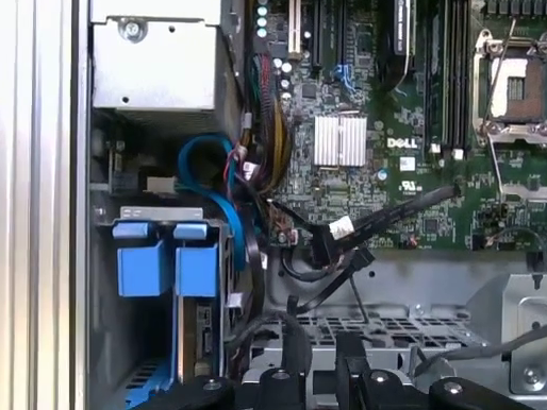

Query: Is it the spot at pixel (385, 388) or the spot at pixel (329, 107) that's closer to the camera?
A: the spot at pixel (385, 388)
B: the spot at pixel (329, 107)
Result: A
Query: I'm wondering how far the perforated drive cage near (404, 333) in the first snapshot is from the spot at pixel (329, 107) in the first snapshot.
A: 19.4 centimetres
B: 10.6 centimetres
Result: A
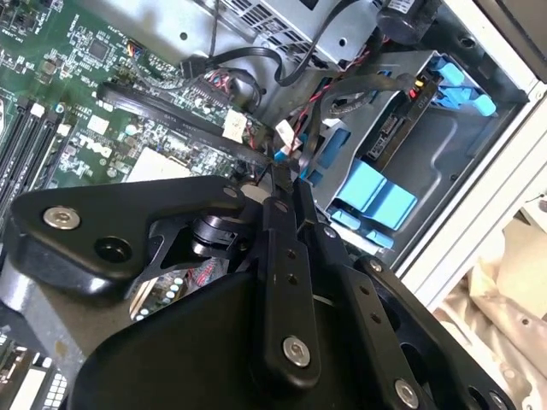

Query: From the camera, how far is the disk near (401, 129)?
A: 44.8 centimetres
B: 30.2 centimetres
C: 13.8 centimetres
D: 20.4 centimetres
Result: D
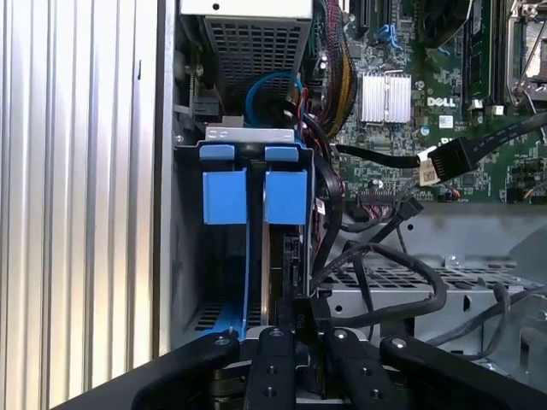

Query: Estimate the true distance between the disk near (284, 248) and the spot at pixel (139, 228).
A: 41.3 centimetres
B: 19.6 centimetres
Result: B
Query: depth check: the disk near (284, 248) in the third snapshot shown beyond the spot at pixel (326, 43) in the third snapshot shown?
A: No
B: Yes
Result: A
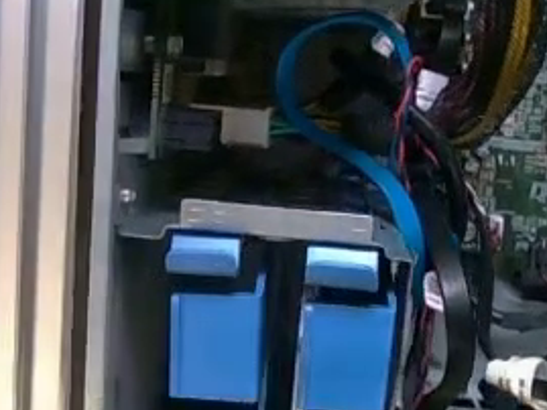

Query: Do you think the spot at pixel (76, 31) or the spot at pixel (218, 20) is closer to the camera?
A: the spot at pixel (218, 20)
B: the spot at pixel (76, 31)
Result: A
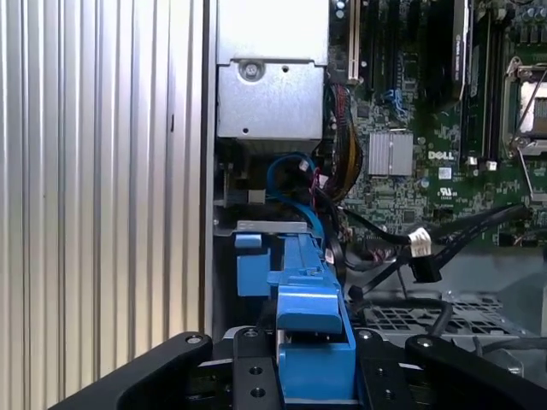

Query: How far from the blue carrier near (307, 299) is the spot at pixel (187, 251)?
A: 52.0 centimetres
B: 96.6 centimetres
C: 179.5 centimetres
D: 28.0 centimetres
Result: D
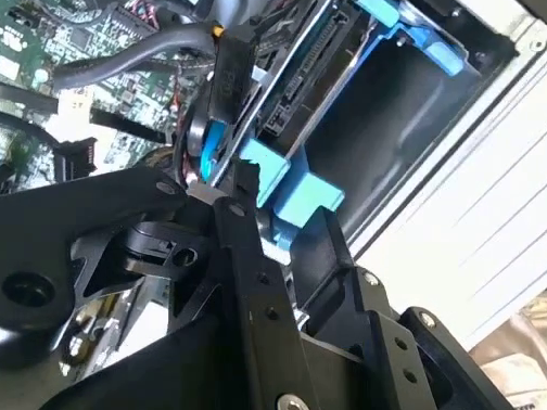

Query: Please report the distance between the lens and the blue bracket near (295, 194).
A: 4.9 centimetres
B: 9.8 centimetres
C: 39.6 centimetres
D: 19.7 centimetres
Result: D
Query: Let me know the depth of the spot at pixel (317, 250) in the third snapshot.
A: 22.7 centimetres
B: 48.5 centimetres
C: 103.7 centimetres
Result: A
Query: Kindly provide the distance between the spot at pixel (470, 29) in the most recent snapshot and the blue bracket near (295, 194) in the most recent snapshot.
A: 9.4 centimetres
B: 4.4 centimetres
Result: A
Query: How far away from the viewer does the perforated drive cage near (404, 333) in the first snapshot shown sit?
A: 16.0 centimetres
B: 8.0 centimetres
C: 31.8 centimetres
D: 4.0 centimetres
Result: C
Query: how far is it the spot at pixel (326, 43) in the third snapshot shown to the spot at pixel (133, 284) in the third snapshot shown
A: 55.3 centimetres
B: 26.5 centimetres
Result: B
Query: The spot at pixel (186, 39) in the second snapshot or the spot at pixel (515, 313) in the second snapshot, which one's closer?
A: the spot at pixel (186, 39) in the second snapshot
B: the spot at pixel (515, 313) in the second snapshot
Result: A
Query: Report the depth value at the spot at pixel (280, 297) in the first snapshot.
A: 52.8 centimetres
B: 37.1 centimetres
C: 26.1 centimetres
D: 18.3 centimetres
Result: B
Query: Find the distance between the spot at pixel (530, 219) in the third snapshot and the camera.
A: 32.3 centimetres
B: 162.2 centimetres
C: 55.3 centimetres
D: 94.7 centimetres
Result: A
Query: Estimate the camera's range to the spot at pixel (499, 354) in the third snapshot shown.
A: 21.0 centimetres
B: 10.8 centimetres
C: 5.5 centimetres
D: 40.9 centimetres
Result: A
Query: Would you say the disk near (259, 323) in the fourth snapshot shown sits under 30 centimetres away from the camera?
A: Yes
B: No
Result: A
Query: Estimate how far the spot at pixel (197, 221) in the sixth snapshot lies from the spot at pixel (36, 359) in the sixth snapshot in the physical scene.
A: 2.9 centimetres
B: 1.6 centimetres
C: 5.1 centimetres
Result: C
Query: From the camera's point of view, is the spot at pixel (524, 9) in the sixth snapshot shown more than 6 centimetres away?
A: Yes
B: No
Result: A
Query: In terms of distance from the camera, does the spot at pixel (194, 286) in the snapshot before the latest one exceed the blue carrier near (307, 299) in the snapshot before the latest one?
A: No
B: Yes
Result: B
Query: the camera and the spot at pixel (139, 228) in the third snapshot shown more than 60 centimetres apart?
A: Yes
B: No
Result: B
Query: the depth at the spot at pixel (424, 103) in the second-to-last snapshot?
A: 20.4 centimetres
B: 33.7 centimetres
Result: B
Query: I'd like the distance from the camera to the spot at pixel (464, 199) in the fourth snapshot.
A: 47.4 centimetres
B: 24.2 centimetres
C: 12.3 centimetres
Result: B
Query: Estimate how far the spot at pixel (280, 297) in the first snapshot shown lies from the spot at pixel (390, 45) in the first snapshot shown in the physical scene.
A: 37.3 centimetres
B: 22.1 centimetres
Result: B
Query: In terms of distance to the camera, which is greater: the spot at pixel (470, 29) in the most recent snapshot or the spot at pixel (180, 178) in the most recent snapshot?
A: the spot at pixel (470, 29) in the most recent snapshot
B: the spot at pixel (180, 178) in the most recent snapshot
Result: B
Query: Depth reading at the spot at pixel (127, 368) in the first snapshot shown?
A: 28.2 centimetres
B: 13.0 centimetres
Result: A
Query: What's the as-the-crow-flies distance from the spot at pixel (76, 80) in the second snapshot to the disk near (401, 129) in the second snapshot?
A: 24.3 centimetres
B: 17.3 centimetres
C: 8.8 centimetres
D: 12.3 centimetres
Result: A
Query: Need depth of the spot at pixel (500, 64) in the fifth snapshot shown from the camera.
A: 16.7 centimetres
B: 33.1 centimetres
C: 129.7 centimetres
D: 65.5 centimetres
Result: B
